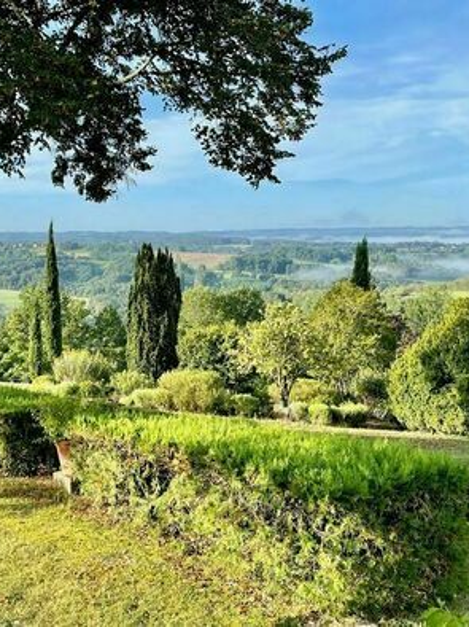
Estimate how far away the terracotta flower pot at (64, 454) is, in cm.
741.0
